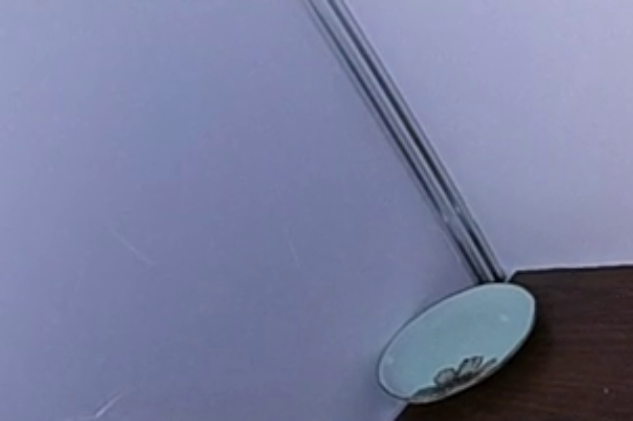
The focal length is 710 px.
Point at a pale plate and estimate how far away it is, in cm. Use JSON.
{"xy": [460, 342], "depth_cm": 80.2}
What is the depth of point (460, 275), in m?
0.93
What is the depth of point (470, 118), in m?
0.79
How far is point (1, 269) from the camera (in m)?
0.61
